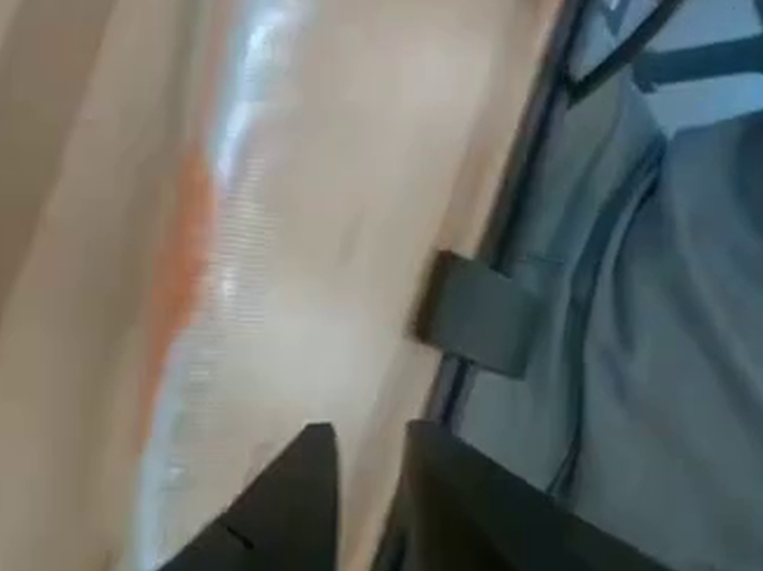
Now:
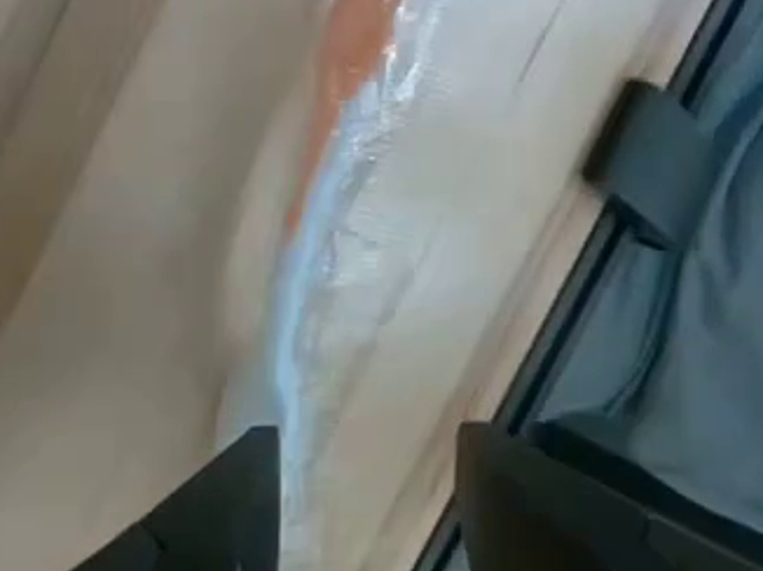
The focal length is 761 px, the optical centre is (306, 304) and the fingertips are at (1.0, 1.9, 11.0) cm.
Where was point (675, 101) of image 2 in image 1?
[485, 265]
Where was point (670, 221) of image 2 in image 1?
[504, 359]
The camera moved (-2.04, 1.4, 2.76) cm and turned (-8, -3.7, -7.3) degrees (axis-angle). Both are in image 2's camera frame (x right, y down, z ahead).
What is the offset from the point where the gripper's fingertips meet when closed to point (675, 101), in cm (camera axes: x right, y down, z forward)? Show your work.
In image 1: (485, 265)
Lens distortion: small
Corrected for the turn = (485, 265) rotated by (8, 3.7, 7.3) degrees = (551, 183)
Parallax in x = 551 - 675 = -124 px
Pixels from centre = 551 - 306 = 245 px
Depth = (focal length * move right - pixels from centre * move ahead) / parallax = (761 * (-2.04) - 245 * 2.76) / (-124) = (-1552.44 - 676.2) / (-124) = -2228.64 / (-124) = 18.0 cm
Right of the camera = (x - centre x) * depth / focal length = (675 - 306) * 18.0 / 761 = 8.7 cm
Down from the camera = (y - centre y) * depth / focal length = (101 - 304) * 18.0 / 761 = -4.8 cm
Offset = (right, down, depth) - fingertips = (8.7, -4.8, 18.0) - (1.0, 1.9, 11.0) = (7.7, -6.7, 7.0) cm
Between the fingers? no
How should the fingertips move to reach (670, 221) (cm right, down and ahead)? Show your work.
In image 1: (504, 359)
Lens distortion: small
Corrected for the turn = (504, 359) rotated by (8, 3.7, 7.3) degrees = (555, 281)
Parallax in x = 555 - 670 = -115 px
Pixels from centre = 555 - 306 = 249 px
Depth = (focal length * move right - pixels from centre * move ahead) / parallax = (761 * (-2.04) - 249 * 2.76) / (-115) = (-1552.44 - 687.24) / (-115) = -2239.68 / (-115) = 19.5 cm
Right of the camera = (x - centre x) * depth / focal length = (670 - 306) * 19.5 / 761 = 9.3 cm
Down from the camera = (y - centre y) * depth / focal length = (221 - 304) * 19.5 / 761 = -2.1 cm
Offset = (right, down, depth) - fingertips = (9.3, -2.1, 19.5) - (1.0, 1.9, 11.0) = (8.3, -4.0, 8.5) cm
Between the fingers? no
